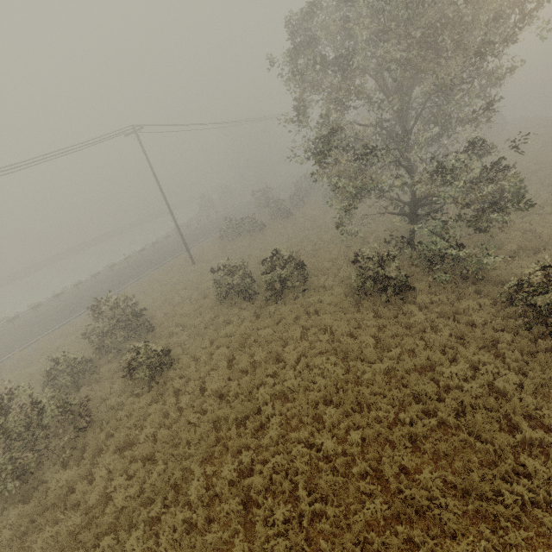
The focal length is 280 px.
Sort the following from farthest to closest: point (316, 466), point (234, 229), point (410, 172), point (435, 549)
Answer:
point (234, 229), point (410, 172), point (316, 466), point (435, 549)

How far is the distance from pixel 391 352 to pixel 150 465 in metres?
9.52

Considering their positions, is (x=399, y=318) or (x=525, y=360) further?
(x=399, y=318)

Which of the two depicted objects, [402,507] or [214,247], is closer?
[402,507]

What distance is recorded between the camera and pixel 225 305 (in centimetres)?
1736

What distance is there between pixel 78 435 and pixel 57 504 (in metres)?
2.66

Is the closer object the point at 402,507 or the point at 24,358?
the point at 402,507

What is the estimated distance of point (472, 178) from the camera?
12.2 m

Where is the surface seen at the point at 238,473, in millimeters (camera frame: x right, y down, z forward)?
(-1162, 6103, 8547)

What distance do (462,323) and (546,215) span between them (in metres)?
10.7

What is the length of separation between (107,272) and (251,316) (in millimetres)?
26152

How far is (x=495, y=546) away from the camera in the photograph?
18.8 ft

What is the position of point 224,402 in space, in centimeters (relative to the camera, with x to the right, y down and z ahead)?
(-206, 506, 1106)

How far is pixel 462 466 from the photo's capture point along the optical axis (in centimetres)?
709

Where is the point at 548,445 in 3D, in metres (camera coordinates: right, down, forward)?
(6.32, 3.93, 6.39)

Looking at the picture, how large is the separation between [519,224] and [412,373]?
12463 millimetres

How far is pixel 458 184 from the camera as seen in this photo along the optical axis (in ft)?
31.8

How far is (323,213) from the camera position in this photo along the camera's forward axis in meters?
28.5

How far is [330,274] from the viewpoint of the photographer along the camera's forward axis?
676 inches

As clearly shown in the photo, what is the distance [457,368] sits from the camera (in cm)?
894

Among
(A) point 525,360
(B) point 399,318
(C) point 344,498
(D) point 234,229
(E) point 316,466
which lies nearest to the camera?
(C) point 344,498

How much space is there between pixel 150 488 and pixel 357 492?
6292 mm

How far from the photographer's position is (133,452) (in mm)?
9875
